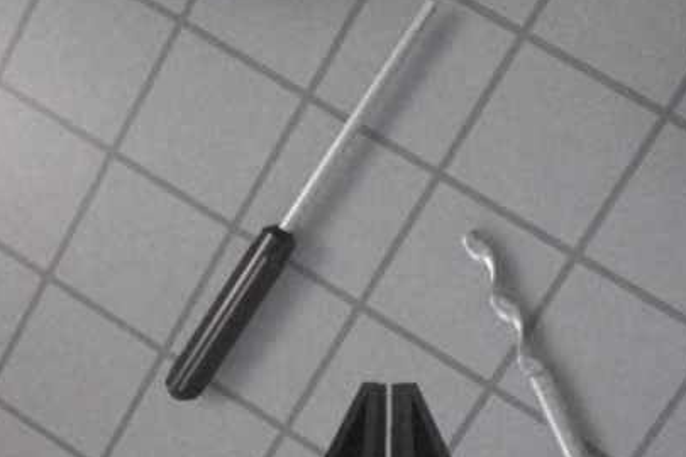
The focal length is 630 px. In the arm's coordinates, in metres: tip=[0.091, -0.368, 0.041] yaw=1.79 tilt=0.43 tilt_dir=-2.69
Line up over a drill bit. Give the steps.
Drill bit: at (532, 366)
Spot straight below the gripper: (418, 334)
Error right in the picture ≈ 0.036 m
Error up in the picture ≈ -0.007 m
Picture right, in the arm's axes = (cos(yaw), sin(yaw)) = (cos(1.79), sin(1.79)) = (-0.217, 0.976)
Picture up, in the arm's axes = (-sin(yaw), cos(yaw)) = (-0.976, -0.217)
Move = error right * picture right + error up * picture up = 0.036 * (-0.217, 0.976) + (-0.007) * (-0.976, -0.217) = (-0.001, 0.037) m
Goal = tip + move = (0.091, -0.368) + (-0.001, 0.037) = (0.090, -0.331) m
Distance to move = sqrt((-0.001)^2 + 0.037^2) = 0.037 m
Lined up already (within 0.02 m)? 0.037 >= 0.02, so no
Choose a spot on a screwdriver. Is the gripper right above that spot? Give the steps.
Screwdriver: at (275, 244)
Spot straight below the gripper: (418, 334)
Error right in the picture ≈ -0.046 m
Error up in the picture ≈ 0.030 m
Picture right, in the arm's axes = (cos(yaw), sin(yaw)) = (cos(1.79), sin(1.79)) = (-0.217, 0.976)
Picture up, in the arm's axes = (-sin(yaw), cos(yaw)) = (-0.976, -0.217)
Move = error right * picture right + error up * picture up = -0.046 * (-0.217, 0.976) + 0.030 * (-0.976, -0.217) = (-0.019, -0.051) m
Goal = tip + move = (0.091, -0.368) + (-0.019, -0.051) = (0.072, -0.419) m
Distance to move = sqrt((-0.019)^2 + (-0.051)^2) = 0.054 m
Lined up (within 0.02 m)? 0.054 >= 0.02, so no
